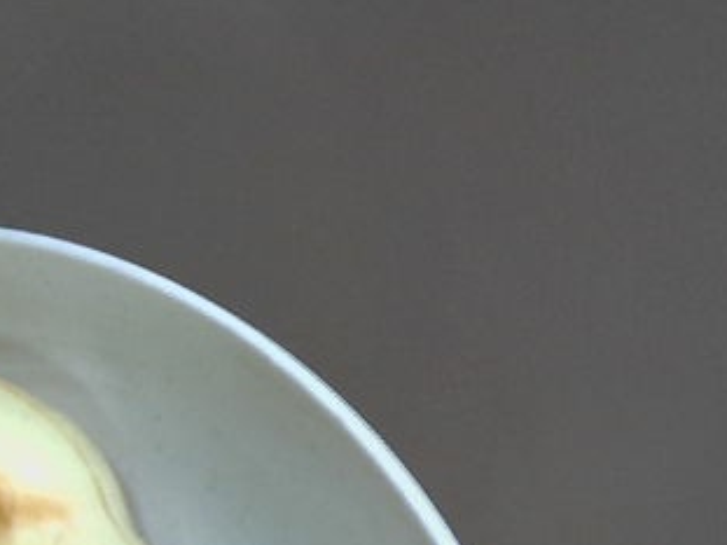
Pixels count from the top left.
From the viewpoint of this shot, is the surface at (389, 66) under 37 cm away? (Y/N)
Y.
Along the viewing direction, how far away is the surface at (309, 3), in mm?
287 mm.
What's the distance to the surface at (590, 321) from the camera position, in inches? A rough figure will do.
10 in.
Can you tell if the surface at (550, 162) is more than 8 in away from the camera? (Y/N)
Y.
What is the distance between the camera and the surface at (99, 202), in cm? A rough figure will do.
31 cm.
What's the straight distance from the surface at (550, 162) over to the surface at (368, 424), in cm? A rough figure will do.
8 cm.
